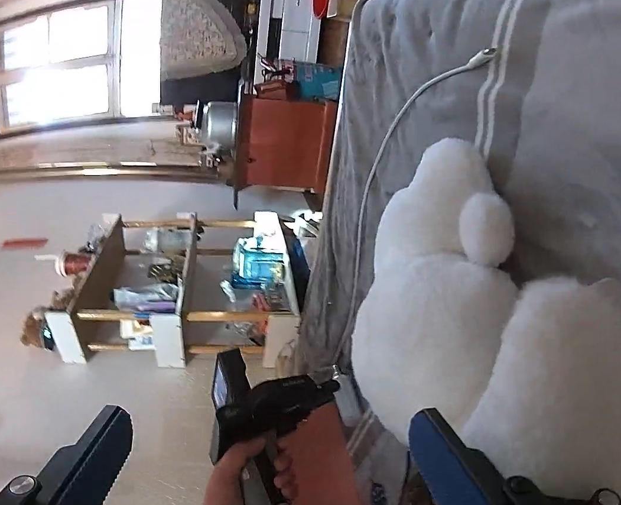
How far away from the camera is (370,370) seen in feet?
0.639

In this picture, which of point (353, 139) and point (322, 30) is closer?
point (353, 139)

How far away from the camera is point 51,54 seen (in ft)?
4.664

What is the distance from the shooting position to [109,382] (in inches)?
28.81

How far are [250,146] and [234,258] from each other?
1.515 ft

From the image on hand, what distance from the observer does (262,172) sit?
1330 mm

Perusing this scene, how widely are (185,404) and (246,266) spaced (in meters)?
0.410

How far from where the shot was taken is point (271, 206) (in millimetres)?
1499

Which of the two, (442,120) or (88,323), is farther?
(88,323)

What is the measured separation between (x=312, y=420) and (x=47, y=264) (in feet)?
3.524

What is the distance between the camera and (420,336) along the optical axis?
16.1 centimetres

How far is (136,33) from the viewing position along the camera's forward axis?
1523 mm

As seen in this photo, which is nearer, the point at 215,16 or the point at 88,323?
the point at 88,323

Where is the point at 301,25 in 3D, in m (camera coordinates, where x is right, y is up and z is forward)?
(-0.009, 1.042, 1.426)

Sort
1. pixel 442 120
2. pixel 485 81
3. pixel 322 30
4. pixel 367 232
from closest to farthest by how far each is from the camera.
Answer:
pixel 485 81 → pixel 442 120 → pixel 367 232 → pixel 322 30

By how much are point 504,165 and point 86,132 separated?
84.29 inches

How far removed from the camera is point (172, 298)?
0.794 m

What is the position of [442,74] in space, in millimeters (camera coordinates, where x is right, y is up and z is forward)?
(100, 134, 234)

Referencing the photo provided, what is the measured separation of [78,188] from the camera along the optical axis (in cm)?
138.4

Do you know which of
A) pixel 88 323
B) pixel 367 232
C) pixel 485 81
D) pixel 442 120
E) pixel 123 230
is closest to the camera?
pixel 485 81

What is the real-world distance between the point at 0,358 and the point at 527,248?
110.6 centimetres

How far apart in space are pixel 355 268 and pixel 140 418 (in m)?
0.611

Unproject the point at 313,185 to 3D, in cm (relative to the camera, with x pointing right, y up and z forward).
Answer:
(1.4, 26.0, 140.2)
